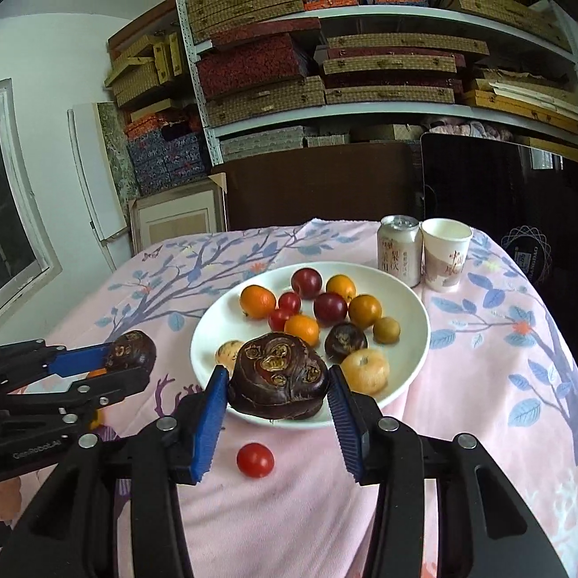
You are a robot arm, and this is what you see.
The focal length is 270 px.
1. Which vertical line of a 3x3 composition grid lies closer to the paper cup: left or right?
right
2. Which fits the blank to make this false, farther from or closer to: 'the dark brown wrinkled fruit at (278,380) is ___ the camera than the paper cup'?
farther from
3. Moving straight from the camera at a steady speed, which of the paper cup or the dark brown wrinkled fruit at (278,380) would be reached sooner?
the dark brown wrinkled fruit
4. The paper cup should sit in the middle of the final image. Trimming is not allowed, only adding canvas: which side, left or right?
right
